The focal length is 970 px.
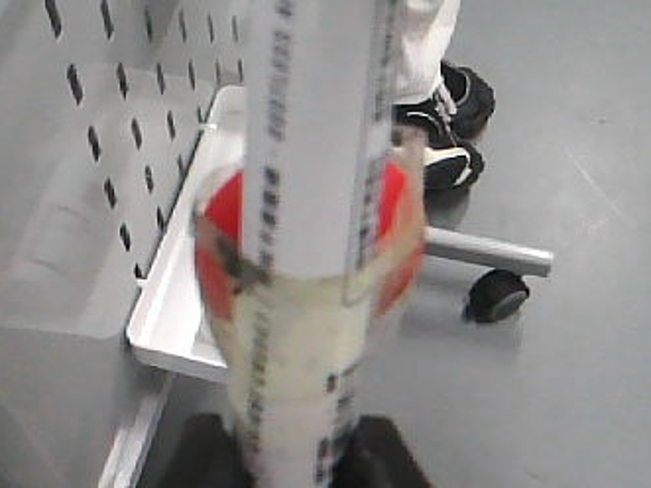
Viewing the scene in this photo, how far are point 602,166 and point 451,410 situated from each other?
1.269 feet

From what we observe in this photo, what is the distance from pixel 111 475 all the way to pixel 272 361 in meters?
0.52

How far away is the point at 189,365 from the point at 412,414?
0.52 m

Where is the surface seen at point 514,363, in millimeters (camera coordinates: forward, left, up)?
(1078, -207, -130)

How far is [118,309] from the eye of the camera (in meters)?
0.55

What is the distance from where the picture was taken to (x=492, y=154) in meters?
1.23

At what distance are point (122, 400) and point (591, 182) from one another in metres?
0.79

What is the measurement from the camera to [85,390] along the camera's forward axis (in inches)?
20.36

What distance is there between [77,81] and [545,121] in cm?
93.2

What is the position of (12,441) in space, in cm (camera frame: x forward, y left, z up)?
(41.2, 13.3, -8.4)

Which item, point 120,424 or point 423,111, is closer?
point 120,424

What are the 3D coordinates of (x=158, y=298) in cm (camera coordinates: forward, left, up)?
(57.9, 10.0, -3.2)

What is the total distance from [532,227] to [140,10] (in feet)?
2.56

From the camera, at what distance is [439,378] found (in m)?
1.07

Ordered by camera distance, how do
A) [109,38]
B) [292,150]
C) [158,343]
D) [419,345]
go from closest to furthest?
[292,150]
[109,38]
[158,343]
[419,345]

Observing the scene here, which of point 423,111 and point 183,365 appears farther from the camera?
point 423,111

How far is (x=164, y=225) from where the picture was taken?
60.1cm

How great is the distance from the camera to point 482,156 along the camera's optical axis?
1.23 m

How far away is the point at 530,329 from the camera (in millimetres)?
1099

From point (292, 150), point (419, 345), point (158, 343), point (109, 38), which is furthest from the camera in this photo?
point (419, 345)

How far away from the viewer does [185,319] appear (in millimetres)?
573

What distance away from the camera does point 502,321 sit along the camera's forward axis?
110.4cm

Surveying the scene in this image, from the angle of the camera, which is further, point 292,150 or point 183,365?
point 183,365
